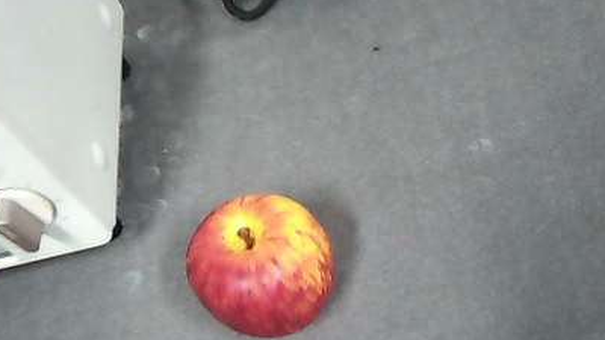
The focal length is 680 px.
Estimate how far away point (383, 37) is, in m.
0.472
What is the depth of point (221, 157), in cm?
46.0
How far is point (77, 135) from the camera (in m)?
0.391
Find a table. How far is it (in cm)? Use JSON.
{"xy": [549, 200], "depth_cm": 37.8}
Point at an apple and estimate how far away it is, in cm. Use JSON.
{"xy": [260, 265], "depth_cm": 33.5}
